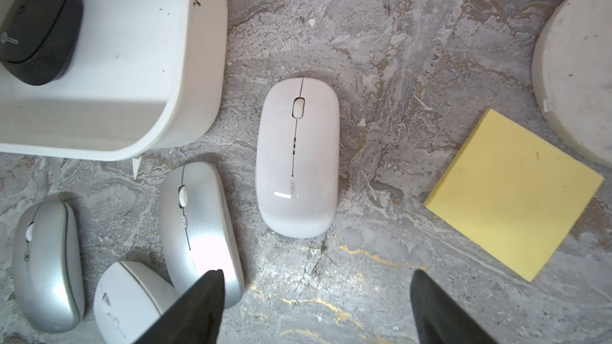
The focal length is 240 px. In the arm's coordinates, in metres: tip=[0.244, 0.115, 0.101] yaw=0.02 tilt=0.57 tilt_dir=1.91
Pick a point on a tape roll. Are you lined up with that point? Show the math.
Tape roll: pixel (590, 64)
Spot straight below the gripper: (342, 225)
Gap right in the image ≈ 0.157 m
Gap up in the image ≈ 0.103 m
Image right, in the arm's axes = (cos(yaw), sin(yaw)) = (cos(0.02), sin(0.02)) = (1.000, 0.020)
Image up, in the arm's axes = (-sin(yaw), cos(yaw)) = (-0.020, 1.000)
Move = gap right × image right + gap up × image up = 0.157 × (1.000, 0.020) + 0.103 × (-0.020, 1.000) = (0.155, 0.106) m
Goal = tip + move = (0.244, 0.115) + (0.155, 0.106) = (0.399, 0.221) m
Length of the move = √(0.155² + 0.106²) = 0.188 m
Lined up (within 0.02 m)? 0.188 ≥ 0.02, so no
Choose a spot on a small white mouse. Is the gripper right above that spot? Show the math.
Small white mouse: pixel (130, 302)
Spot straight below the gripper: (342, 225)
Gap right in the image ≈ -0.162 m
Gap up in the image ≈ -0.059 m
Image right, in the arm's axes = (cos(yaw), sin(yaw)) = (cos(0.02), sin(0.02)) = (1.000, 0.020)
Image up, in the arm's axes = (-sin(yaw), cos(yaw)) = (-0.020, 1.000)
Move = gap right × image right + gap up × image up = -0.162 × (1.000, 0.020) + (-0.059) × (-0.020, 1.000) = (-0.161, -0.062) m
Goal = tip + move = (0.244, 0.115) + (-0.161, -0.062) = (0.083, 0.053) m
Length of the move = √((-0.161)² + (-0.062)²) = 0.173 m
Lined up (within 0.02 m)? 0.173 ≥ 0.02, so no
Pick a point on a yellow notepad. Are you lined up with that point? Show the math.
Yellow notepad: pixel (515, 194)
Spot straight below the gripper: (342, 225)
Gap right in the image ≈ 0.115 m
Gap up in the image ≈ 0.026 m
Image right, in the arm's axes = (cos(yaw), sin(yaw)) = (cos(0.02), sin(0.02)) = (1.000, 0.020)
Image up, in the arm's axes = (-sin(yaw), cos(yaw)) = (-0.020, 1.000)
Move = gap right × image right + gap up × image up = 0.115 × (1.000, 0.020) + 0.026 × (-0.020, 1.000) = (0.114, 0.028) m
Goal = tip + move = (0.244, 0.115) + (0.114, 0.028) = (0.358, 0.143) m
Length of the move = √(0.114² + 0.028²) = 0.117 m
Lined up (within 0.02 m)? 0.117 ≥ 0.02, so no
